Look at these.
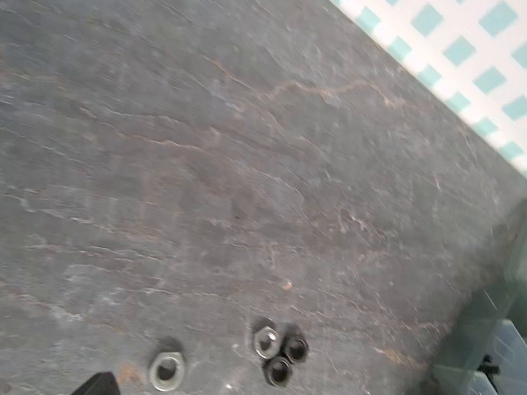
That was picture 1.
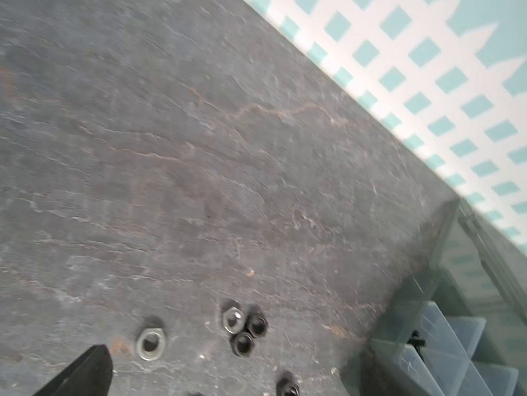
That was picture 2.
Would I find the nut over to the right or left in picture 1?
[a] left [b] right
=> [a] left
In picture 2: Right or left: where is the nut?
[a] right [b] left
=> [b] left
